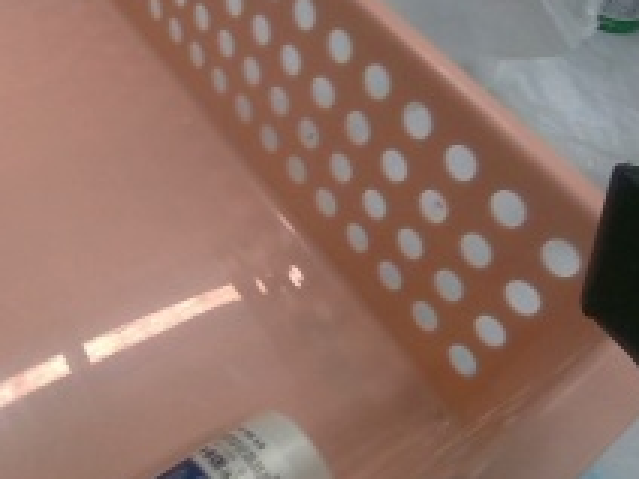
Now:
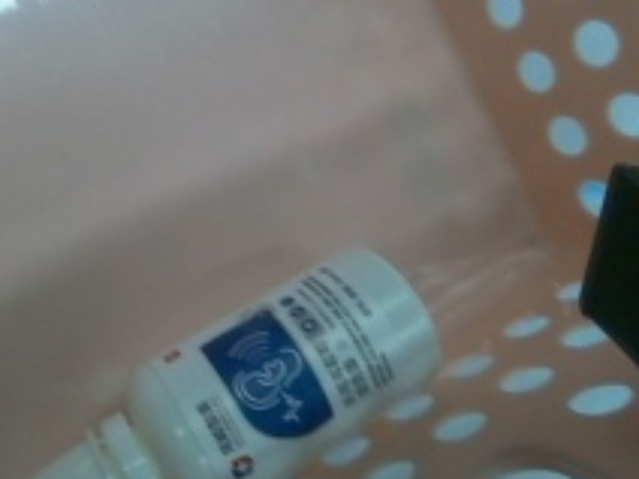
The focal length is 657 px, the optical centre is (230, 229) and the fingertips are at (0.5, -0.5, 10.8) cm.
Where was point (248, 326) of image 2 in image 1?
[172, 469]
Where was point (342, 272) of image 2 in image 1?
[252, 427]
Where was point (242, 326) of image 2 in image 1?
[168, 471]
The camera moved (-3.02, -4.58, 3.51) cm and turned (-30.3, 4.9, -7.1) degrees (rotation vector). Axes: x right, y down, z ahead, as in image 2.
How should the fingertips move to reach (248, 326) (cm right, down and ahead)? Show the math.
Match in image 1: (172, 469)
Lens distortion: small
Without the rotation = (172, 469) rotated by (30.3, -4.9, 7.1) degrees = (110, 99)
Parallax in y = 99 - 326 = -227 px
Pixels from centre = 99 - 229 = -130 px
Depth = (focal length * move down - pixels from centre * move ahead) / parallax = (657 * (-4.58) - (-130) * 3.51) / (-227) = (-3009.06 - (-456.3)) / (-227) = -2552.76 / (-227) = 11.2 cm
Right of the camera = (x - centre x) * depth / focal length = (248 - 230) * 11.2 / 657 = 0.3 cm
Down from the camera = (y - centre y) * depth / focal length = (326 - 229) * 11.2 / 657 = 1.7 cm
From the fingertips = (right, down, depth) - fingertips = (0.3, 1.7, 11.2) - (0.5, -0.5, 10.8) = (-0.2, 2.2, 0.4) cm
If I closed now, would that point be between the fingertips? no
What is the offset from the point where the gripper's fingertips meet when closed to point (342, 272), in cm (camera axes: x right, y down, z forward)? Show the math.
Match in image 1: (252, 427)
Lens distortion: small
Without the rotation = (252, 427) rotated by (30.3, -4.9, 7.1) degrees = (192, 69)
Parallax in y = 69 - 272 = -203 px
Pixels from centre = 69 - 229 = -160 px
Depth = (focal length * move down - pixels from centre * move ahead) / parallax = (657 * (-4.58) - (-160) * 3.51) / (-203) = (-3009.06 - (-561.6)) / (-203) = -2447.46 / (-203) = 12.1 cm
Right of the camera = (x - centre x) * depth / focal length = (342 - 230) * 12.1 / 657 = 2.1 cm
Down from the camera = (y - centre y) * depth / focal length = (272 - 229) * 12.1 / 657 = 0.8 cm
From the fingertips = (right, down, depth) - fingertips = (2.1, 0.8, 12.1) - (0.5, -0.5, 10.8) = (1.6, 1.3, 1.3) cm
If I closed now, would that point be between the fingertips? maybe
